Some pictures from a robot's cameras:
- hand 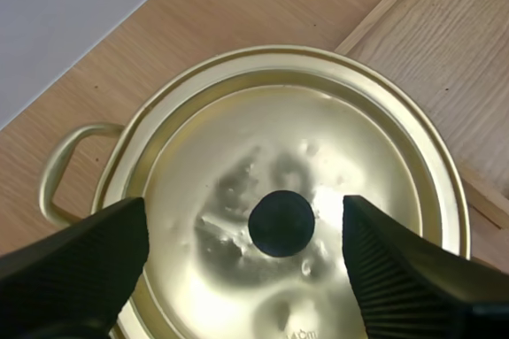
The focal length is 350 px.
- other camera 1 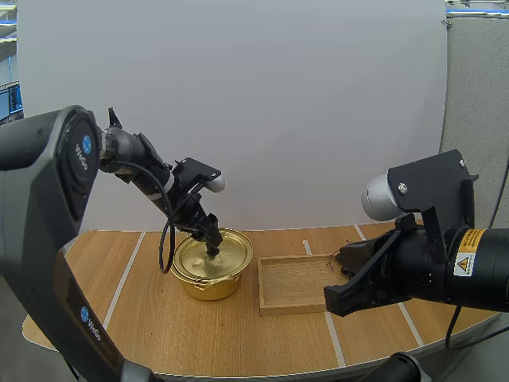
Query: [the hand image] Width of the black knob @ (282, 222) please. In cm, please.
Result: 2.9
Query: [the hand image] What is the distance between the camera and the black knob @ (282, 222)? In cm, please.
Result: 14.7
